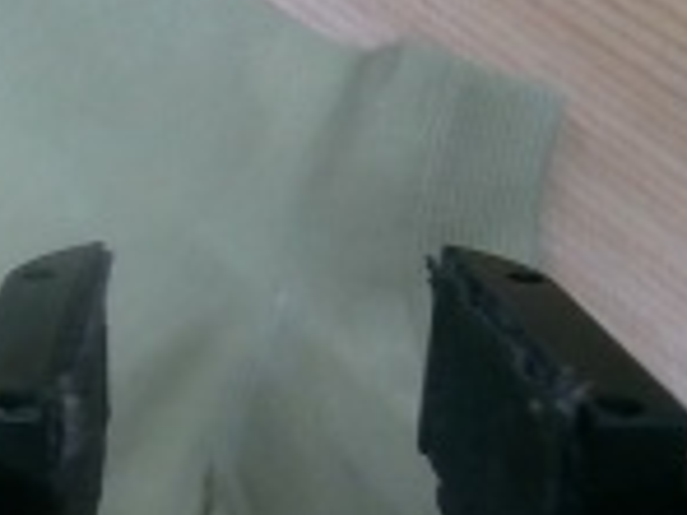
From the lens, point (2,34) is about 15.8 cm away.
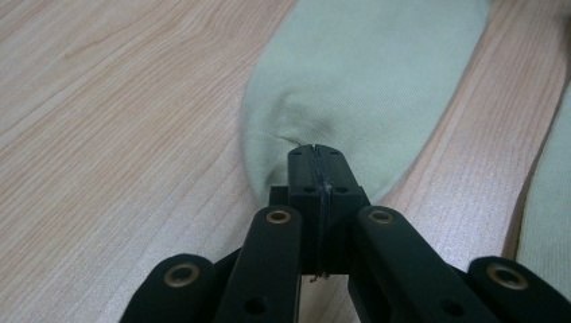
From the lens, point (366,147) is about 10.3 cm away.
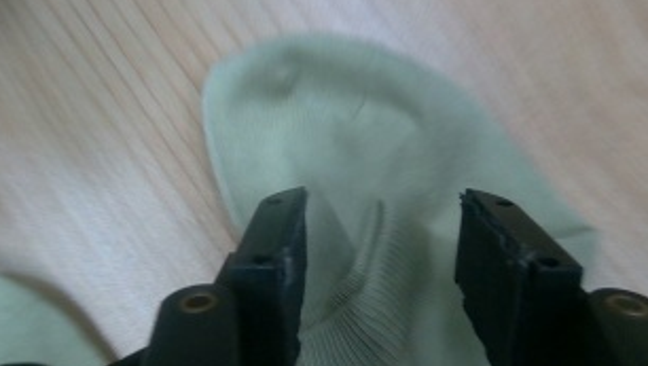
From the lens, point (185,157) is about 12.2 cm away.
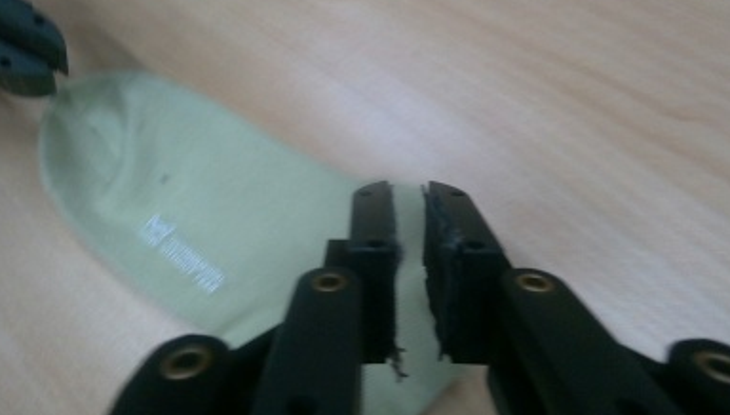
From the lens, point (692,398) is about 5.3 cm away.
